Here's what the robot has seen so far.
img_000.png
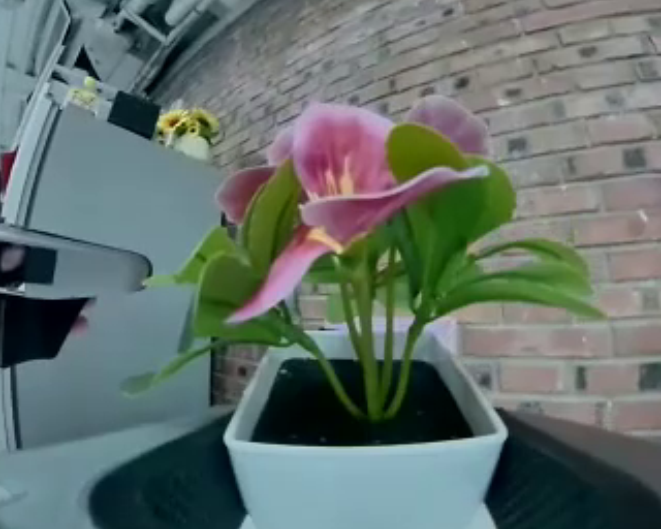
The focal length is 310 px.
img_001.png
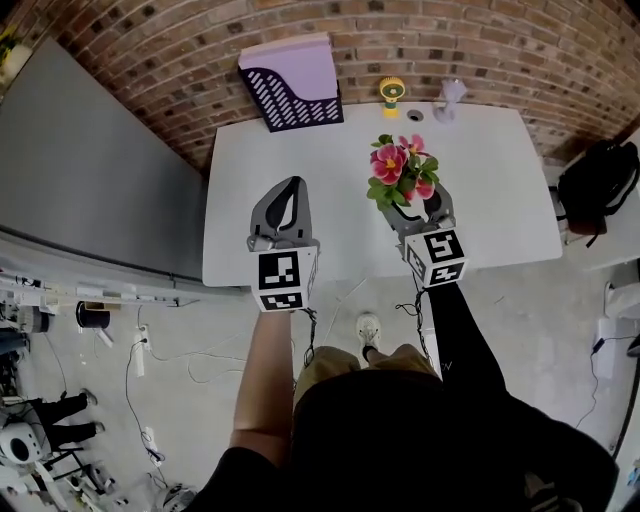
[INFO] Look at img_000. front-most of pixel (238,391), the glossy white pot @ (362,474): The glossy white pot @ (362,474)
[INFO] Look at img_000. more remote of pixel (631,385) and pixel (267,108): Pixel (267,108)
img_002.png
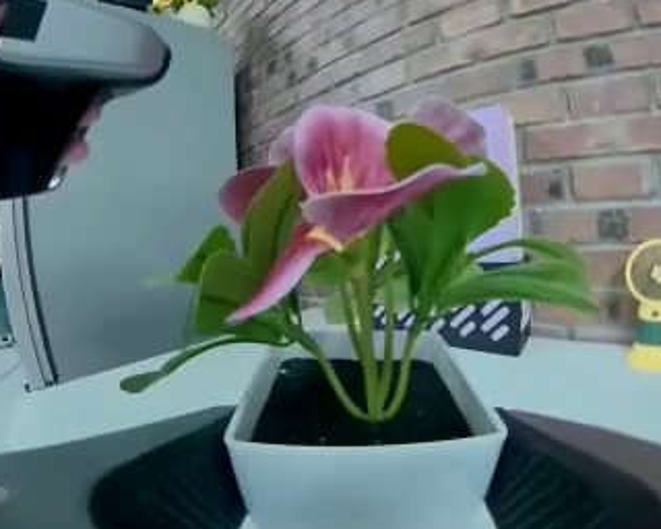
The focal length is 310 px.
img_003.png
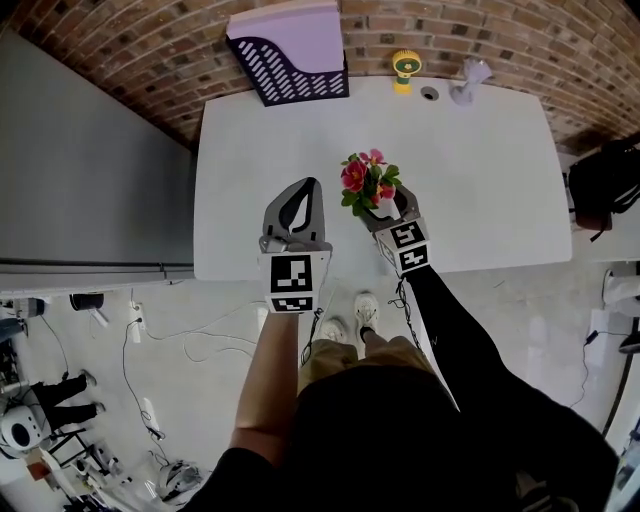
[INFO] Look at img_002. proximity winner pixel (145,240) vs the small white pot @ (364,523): The small white pot @ (364,523)
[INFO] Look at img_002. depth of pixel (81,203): 57.1 centimeters
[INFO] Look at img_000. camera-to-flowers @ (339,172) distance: 7.9 centimeters
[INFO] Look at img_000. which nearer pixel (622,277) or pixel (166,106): Pixel (622,277)
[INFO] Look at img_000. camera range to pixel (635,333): 34.3 centimeters
